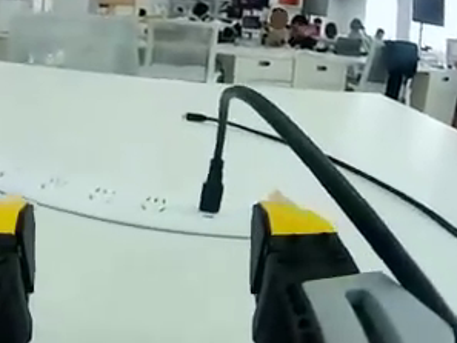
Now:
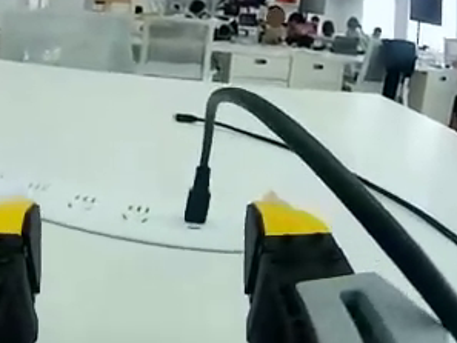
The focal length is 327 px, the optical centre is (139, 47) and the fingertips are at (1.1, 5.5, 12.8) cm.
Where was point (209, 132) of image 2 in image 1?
[222, 125]
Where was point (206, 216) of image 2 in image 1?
[220, 206]
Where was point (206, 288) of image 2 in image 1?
[217, 275]
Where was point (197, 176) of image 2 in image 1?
[211, 168]
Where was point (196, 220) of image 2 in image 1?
[210, 210]
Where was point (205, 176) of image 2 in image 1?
[218, 168]
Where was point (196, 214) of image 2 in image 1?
[210, 204]
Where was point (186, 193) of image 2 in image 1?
[201, 185]
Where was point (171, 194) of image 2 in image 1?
[184, 187]
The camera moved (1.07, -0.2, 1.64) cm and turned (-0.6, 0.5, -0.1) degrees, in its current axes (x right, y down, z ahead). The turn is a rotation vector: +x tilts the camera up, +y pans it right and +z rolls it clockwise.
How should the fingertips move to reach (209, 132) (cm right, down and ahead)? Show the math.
Same point in image 1: (222, 125)
Lens distortion: too large to triangulate
Depth by eye ≈ 19.5 cm
Right of the camera ≈ 4.3 cm
Down from the camera ≈ 5.3 cm
Offset = (right, down, depth) - fingertips = (4.3, 5.3, 19.5) - (1.1, 5.5, 12.8) = (3.2, -0.2, 6.7) cm
Between the fingers? no
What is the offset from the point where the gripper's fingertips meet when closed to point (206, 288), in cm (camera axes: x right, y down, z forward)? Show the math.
Same point in image 1: (217, 275)
Lens distortion: too large to triangulate
Depth by eye ≈ 14.5 cm
Right of the camera ≈ 3.8 cm
Down from the camera ≈ 13.6 cm
Offset = (right, down, depth) - fingertips = (3.8, 13.6, 14.5) - (1.1, 5.5, 12.8) = (2.7, 8.1, 1.7) cm
Between the fingers? no
